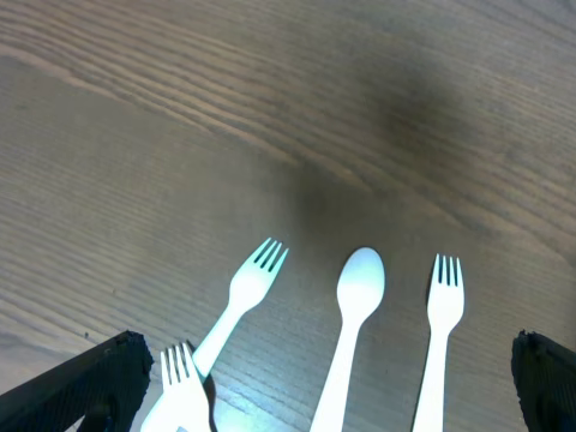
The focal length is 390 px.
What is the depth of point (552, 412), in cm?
8.1
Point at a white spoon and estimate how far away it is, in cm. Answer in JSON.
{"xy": [363, 276], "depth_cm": 28.3}
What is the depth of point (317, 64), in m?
0.33
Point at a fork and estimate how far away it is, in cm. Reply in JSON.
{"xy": [253, 277], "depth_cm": 27.6}
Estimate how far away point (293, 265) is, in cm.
29.1
